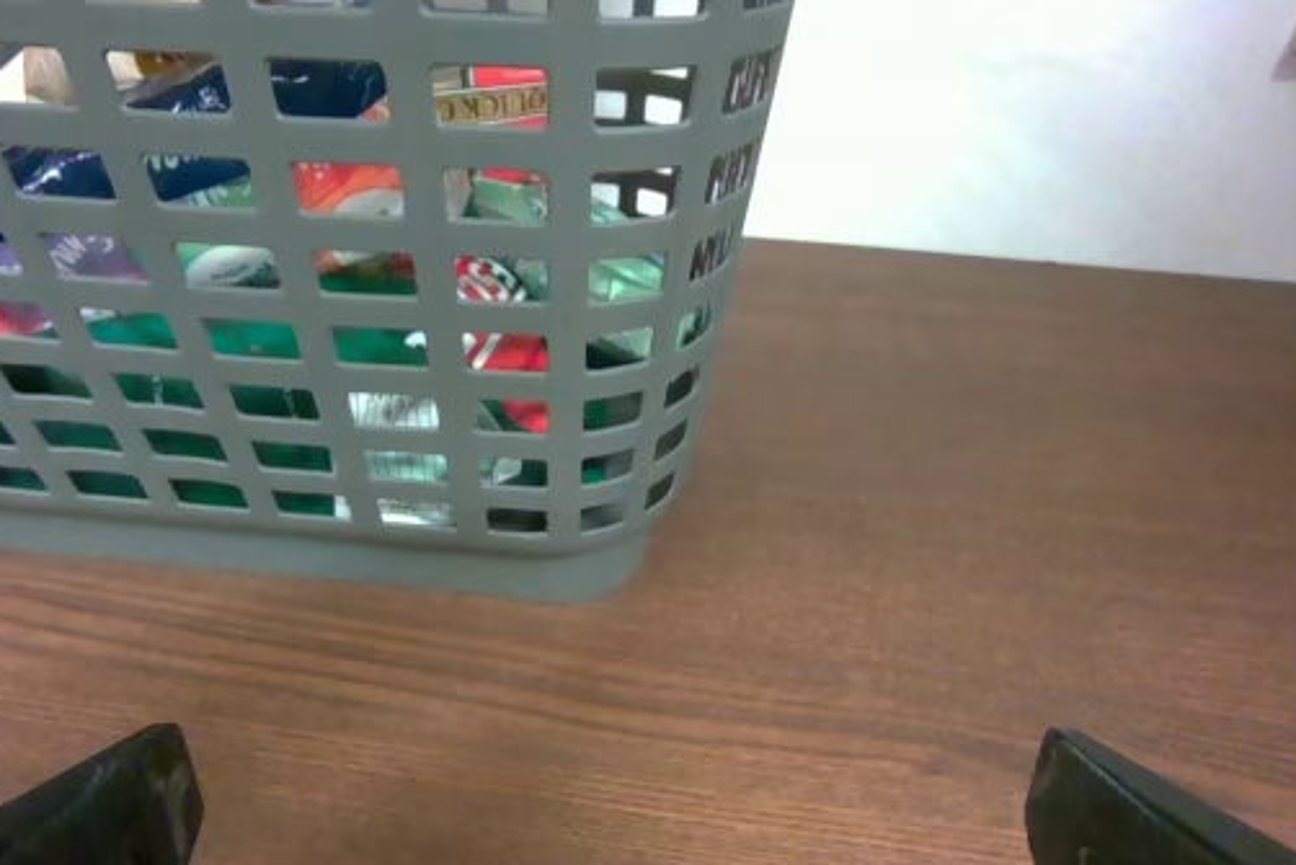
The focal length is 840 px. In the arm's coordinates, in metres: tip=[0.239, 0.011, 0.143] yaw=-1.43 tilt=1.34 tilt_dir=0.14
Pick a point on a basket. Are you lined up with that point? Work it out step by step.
Basket: at (569, 528)
Spot straight below the gripper: below the picture
Gap right in the picture ≈ -0.013 m
Gap up in the picture ≈ 0.153 m
Picture right, in the arm's axes = (cos(yaw), sin(yaw)) = (cos(-1.43), sin(-1.43)) = (0.140, -0.990)
Picture up, in the arm's axes = (-sin(yaw), cos(yaw)) = (0.990, 0.140)
Move = gap right × picture right + gap up × picture up = -0.013 × (0.140, -0.990) + 0.153 × (0.990, 0.140) = (0.150, 0.034) m
Goal = tip + move = (0.239, 0.011) + (0.150, 0.034) = (0.389, 0.045) m
Length of the move = √(0.150² + 0.034²) = 0.154 m
Lined up (within 0.02 m)? 0.154 ≥ 0.02, so no
